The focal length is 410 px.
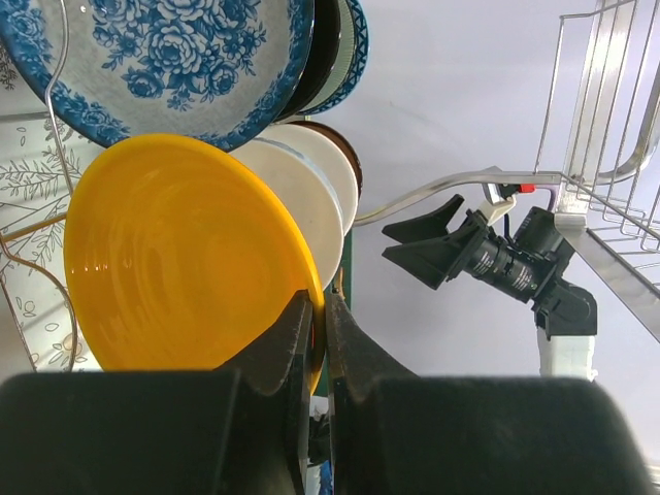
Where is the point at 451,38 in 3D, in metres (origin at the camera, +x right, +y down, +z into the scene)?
(0.208, -0.342, 0.645)

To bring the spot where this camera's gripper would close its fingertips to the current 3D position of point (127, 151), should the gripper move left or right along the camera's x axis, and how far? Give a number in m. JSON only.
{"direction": "left", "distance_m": 0.069}

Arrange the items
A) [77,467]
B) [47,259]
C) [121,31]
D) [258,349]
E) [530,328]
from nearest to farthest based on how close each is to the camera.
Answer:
[77,467] → [258,349] → [121,31] → [47,259] → [530,328]

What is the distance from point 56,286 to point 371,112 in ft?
1.979

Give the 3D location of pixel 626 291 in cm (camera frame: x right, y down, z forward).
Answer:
(22.9, 3.0, 30.1)

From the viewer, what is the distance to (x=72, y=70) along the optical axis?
6.72 inches

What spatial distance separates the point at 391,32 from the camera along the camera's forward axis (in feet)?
2.161

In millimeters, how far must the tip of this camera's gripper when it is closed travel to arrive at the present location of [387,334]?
766

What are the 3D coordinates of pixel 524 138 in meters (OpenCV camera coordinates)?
(0.343, -0.191, 0.680)

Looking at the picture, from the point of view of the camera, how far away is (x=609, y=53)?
34.9 centimetres

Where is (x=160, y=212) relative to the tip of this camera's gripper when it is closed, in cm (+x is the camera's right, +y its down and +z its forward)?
(-6.9, -3.5, 2.6)

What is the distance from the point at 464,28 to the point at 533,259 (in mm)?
384

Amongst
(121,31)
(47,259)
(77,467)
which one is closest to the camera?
(77,467)

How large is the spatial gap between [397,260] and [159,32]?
0.387 metres

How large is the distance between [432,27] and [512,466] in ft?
2.427

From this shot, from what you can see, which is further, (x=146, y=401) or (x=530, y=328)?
(x=530, y=328)

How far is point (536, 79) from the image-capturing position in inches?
25.37

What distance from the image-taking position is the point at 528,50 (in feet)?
2.070

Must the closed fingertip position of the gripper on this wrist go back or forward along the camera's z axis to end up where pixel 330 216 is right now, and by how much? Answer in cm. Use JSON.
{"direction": "forward", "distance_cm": 9.1}

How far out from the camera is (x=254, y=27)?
0.188 m

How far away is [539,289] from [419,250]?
173 millimetres

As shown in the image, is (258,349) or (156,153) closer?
(258,349)

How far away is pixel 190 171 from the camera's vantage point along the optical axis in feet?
0.519

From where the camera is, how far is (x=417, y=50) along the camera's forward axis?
661mm

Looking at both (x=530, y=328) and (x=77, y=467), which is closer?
(x=77, y=467)

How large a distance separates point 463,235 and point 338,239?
29.9 cm

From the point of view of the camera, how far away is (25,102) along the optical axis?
199 millimetres
